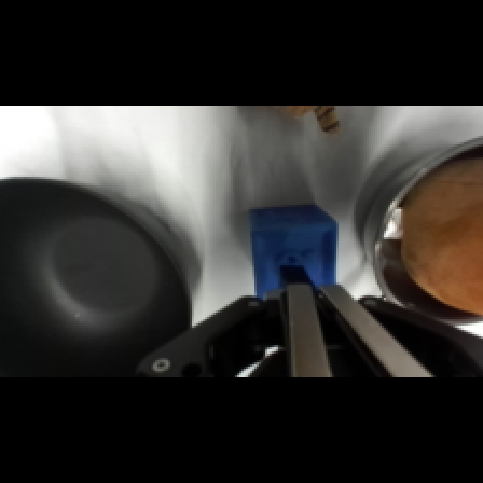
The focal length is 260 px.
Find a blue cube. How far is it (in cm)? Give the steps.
Pixel: (305, 238)
Opposite edges: (252, 253), (334, 246)
Span in the image = sqrt((334 - 252)^2 + (253 - 246)^2) = 82 px
Actual span: about 5.4 cm
Depth = focal length * actual span / span in the image = 260 * 5.4 / 82 = 17.1 cm
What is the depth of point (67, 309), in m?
0.241
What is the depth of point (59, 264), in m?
0.229
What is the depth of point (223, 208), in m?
0.213
